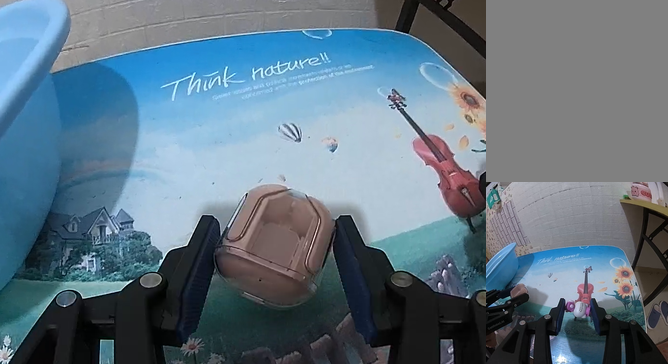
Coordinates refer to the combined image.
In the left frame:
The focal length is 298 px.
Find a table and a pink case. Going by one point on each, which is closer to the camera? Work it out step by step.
Table: at (205, 127), depth ≈ 20.2 cm
Pink case: at (274, 245), depth ≈ 9.9 cm
Compare the depths: 9.9 < 20.2
Closer: pink case
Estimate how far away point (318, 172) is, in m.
0.18
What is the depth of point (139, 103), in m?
0.21
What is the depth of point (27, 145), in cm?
9.8
